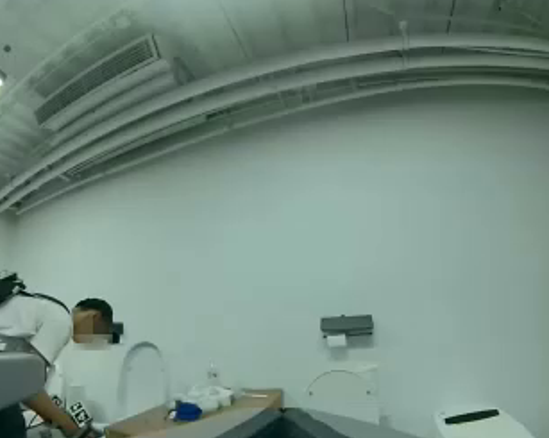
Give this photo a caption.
A person leans over beside toilets in a white room with pipes along the ceiling.
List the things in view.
In view are a person, toilets with raised lids, a toilet paper holder, a wooden surface with white and blue items, a white bin-like object with a dark slot, ceiling pipes and a vented ceiling unit.
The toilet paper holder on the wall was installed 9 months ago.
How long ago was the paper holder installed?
The toilet paper holder was installed 9 months ago.
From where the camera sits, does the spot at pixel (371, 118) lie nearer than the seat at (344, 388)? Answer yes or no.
No
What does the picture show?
A wide-angle view shows a pale-walled room with toilets, a wall-mounted paper holder, a wooden surface with items on it, and a person bending over at the left.
